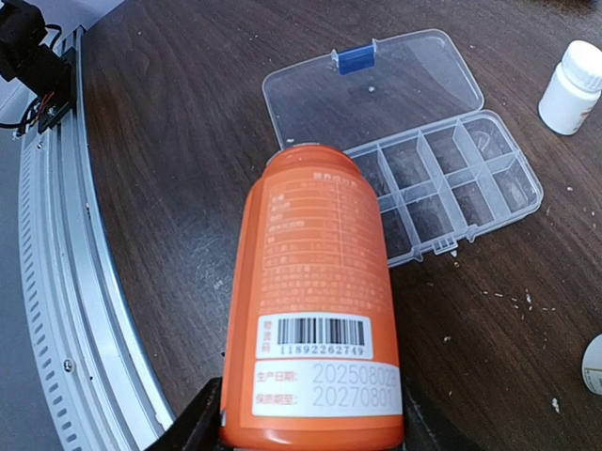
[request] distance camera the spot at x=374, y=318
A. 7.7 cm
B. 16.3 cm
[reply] A
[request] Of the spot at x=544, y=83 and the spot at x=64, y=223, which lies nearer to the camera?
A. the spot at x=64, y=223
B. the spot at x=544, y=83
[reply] B
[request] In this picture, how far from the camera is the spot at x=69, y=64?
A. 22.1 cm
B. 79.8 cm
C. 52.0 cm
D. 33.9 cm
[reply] D
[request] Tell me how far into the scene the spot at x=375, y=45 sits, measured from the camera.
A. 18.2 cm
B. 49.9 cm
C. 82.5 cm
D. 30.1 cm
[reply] A
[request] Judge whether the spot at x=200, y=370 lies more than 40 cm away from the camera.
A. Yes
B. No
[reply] B
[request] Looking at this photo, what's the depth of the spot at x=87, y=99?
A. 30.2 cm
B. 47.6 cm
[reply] A
